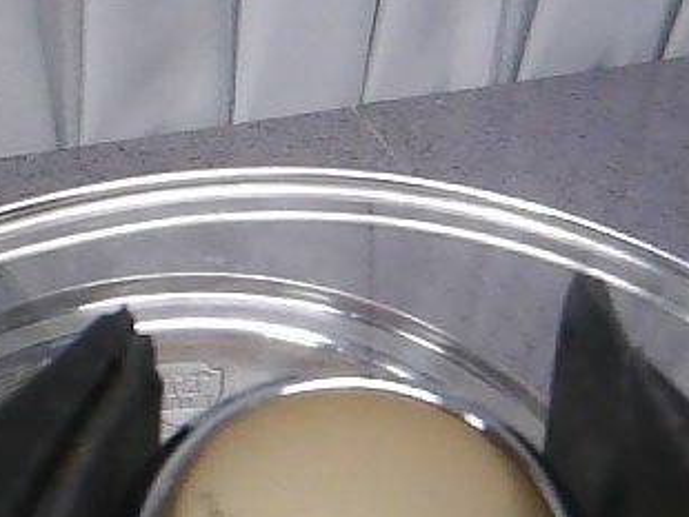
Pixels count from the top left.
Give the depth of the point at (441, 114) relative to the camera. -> 730 mm
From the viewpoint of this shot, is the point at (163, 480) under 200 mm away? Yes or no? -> Yes
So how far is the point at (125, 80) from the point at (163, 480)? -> 564 mm
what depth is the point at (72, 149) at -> 645 mm
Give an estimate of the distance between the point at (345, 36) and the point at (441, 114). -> 89 mm
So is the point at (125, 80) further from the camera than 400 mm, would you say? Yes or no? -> Yes
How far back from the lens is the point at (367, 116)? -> 717 mm
